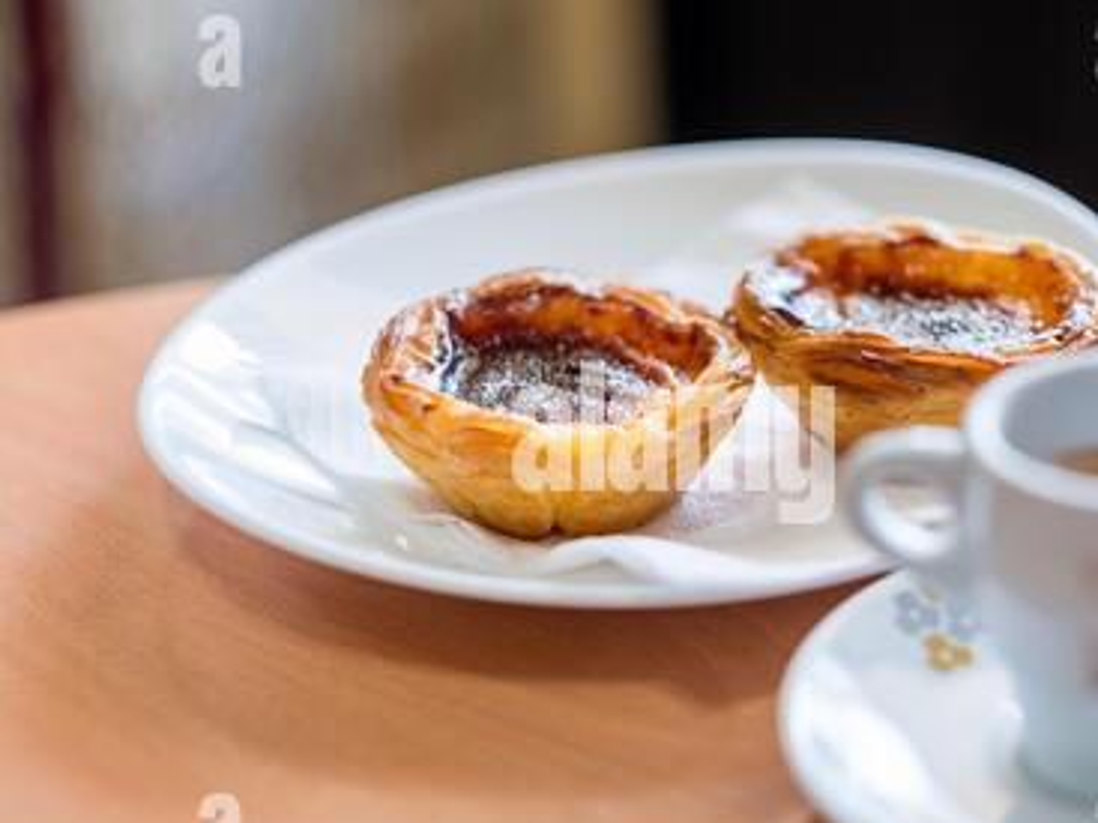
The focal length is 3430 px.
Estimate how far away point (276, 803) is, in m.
0.582
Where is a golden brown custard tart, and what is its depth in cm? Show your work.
Position in the image: (554, 399)
Edges: (366, 399), (743, 402)
Apparent span = √((743 - 366)² + (402 - 399)²) = 377 px
Real span ≈ 7.2 cm
Distance = focal length · real span / apparent span = 3430 · 7.2 / 377 = 65.5 cm
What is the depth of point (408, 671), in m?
0.614
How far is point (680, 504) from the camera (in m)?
0.655
